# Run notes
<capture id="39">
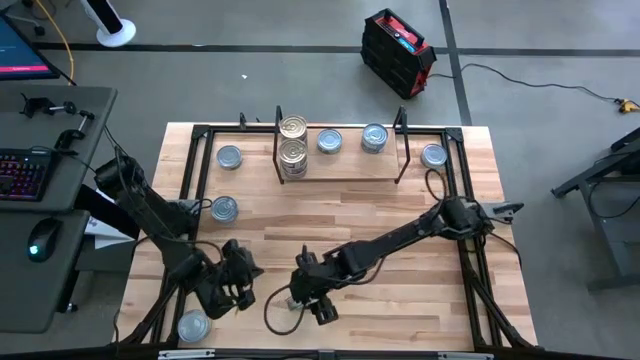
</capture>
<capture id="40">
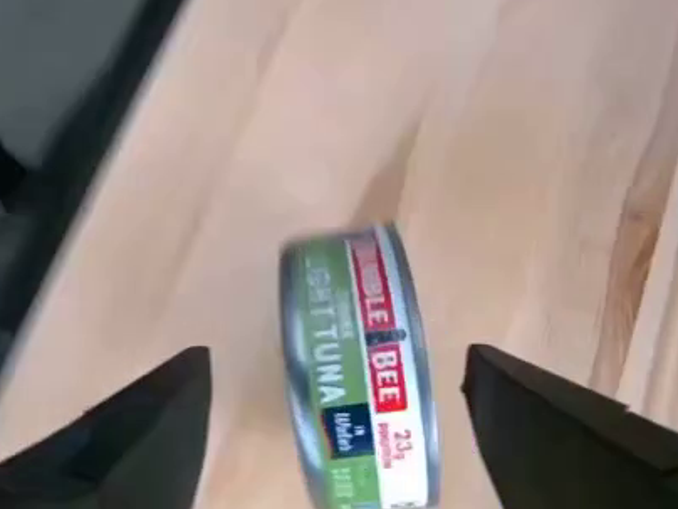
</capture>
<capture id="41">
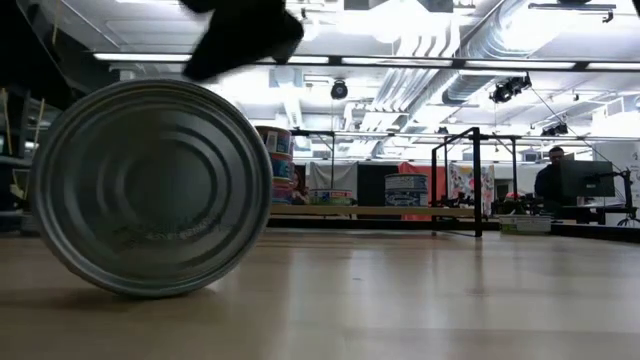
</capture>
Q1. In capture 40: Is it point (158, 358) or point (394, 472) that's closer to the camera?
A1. point (394, 472)

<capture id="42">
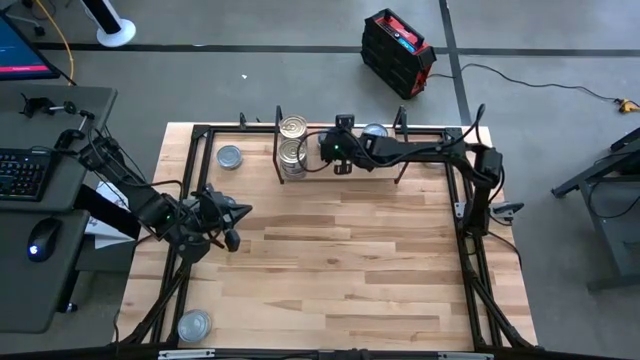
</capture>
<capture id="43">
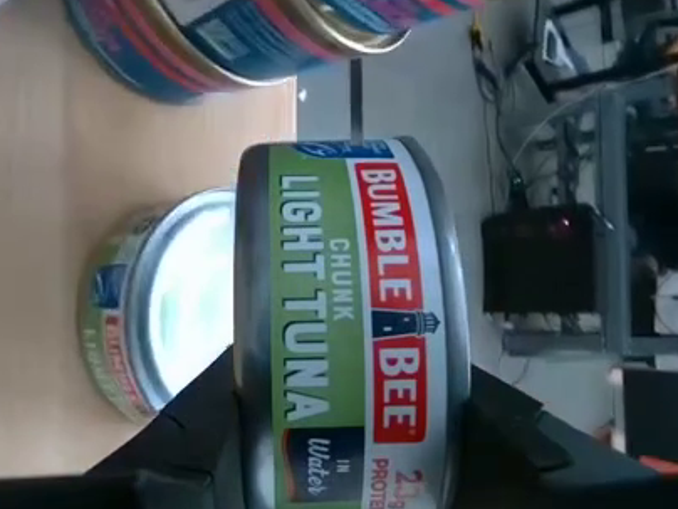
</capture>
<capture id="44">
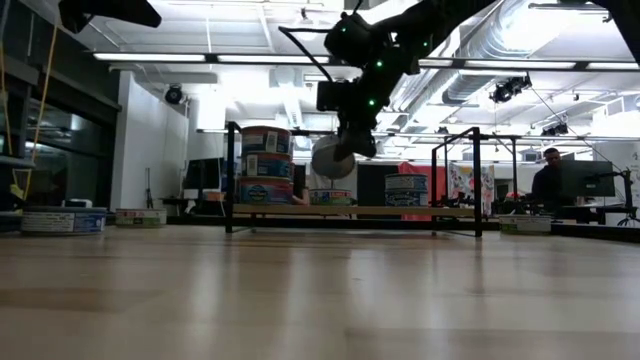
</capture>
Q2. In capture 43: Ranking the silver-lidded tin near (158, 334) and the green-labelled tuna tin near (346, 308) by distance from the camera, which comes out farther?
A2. the silver-lidded tin

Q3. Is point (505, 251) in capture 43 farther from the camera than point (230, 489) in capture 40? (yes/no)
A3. yes

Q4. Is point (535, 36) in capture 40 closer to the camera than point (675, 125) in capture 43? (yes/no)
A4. yes

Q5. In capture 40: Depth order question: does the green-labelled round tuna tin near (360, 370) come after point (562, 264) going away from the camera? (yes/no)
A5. no

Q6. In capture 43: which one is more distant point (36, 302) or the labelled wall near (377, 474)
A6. point (36, 302)

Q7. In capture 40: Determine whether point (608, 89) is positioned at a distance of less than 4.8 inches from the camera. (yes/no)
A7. no

